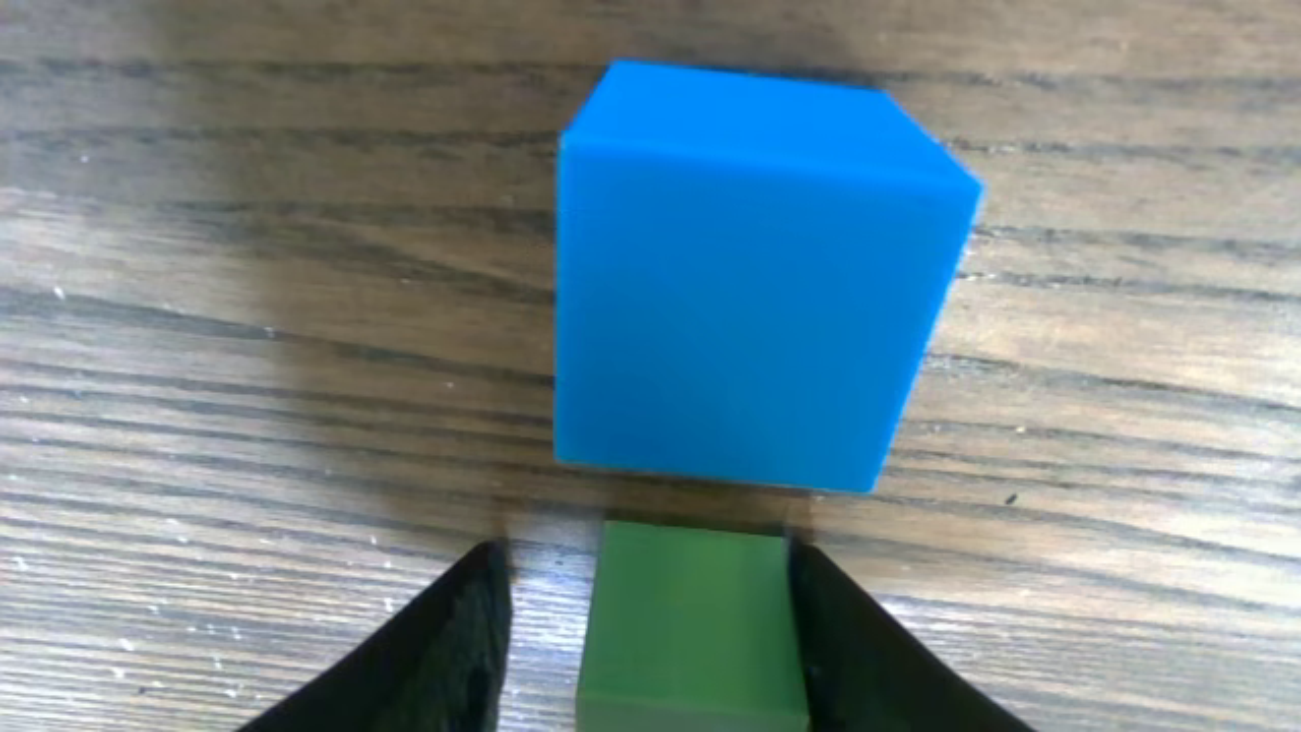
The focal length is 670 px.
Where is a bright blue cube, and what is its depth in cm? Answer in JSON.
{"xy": [769, 204], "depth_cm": 4.4}
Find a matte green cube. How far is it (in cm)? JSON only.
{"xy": [720, 611], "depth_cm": 8.3}
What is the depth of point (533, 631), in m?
0.110
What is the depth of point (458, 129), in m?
0.068
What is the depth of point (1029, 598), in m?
0.100
